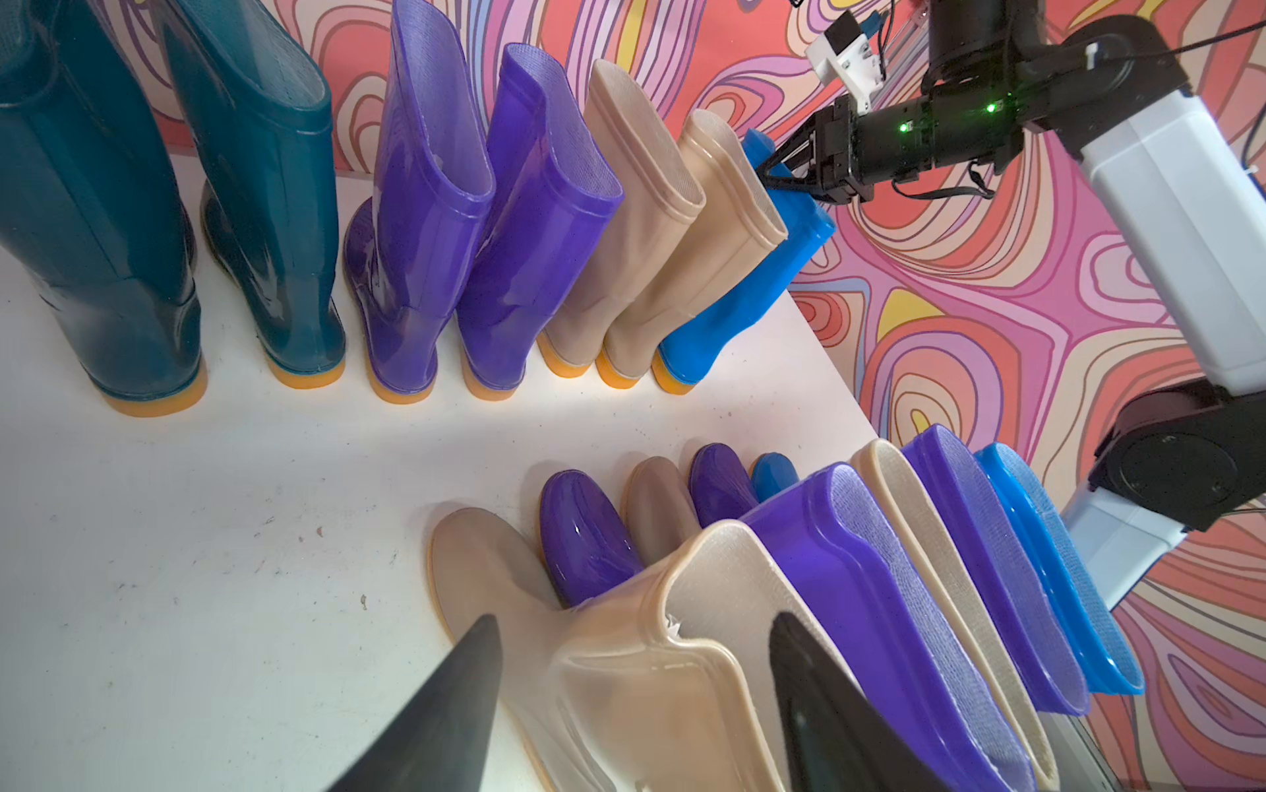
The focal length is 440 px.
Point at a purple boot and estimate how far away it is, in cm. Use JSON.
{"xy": [560, 193], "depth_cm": 27.6}
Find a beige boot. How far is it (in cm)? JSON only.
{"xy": [736, 232], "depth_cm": 39.2}
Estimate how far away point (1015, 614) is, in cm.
25.7
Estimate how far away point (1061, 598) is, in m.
0.298
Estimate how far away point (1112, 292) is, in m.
0.561
